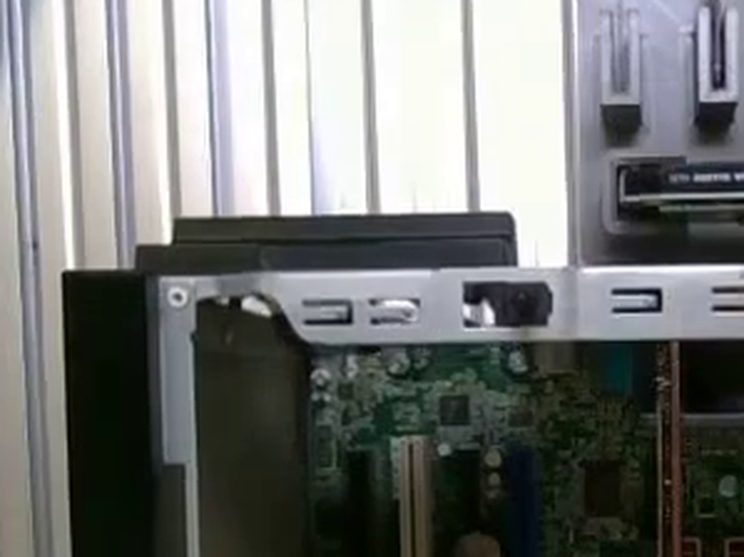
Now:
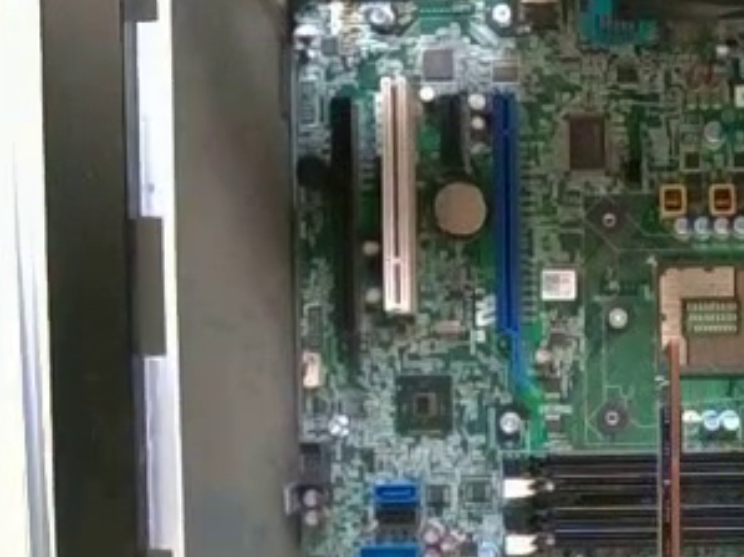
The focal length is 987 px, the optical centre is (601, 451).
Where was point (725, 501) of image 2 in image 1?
out of view
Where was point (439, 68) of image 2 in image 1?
[455, 413]
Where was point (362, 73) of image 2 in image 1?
[378, 416]
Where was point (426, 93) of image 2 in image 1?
[443, 448]
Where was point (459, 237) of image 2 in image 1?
out of view
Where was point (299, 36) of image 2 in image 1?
[316, 381]
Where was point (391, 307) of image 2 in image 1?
out of view
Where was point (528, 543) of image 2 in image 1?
out of view
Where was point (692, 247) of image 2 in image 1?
out of view
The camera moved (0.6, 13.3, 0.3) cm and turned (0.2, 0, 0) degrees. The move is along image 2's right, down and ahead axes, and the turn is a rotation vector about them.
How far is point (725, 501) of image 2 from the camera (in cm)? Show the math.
In image 1: out of view, so can't triangulate
Estimated depth: about 37.1 cm
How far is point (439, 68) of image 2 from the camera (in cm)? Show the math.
In image 1: (455, 413)
Lens distortion: small
Without the rotation = (455, 413) rotated by (-0.2, 0, 0) degrees = (455, 416)
Disparity in y = 416 - 68 = 348 px
Pixels from centre = 416 - 451 = -35 px
Depth = (focal length * move down - pixels from centre * move ahead) / disparity = (987 * 13.3 - (-35) * 0.3) / 348 = (13127.1 - (-10.5)) / 348 = 13137.6 / 348 = 37.8 cm
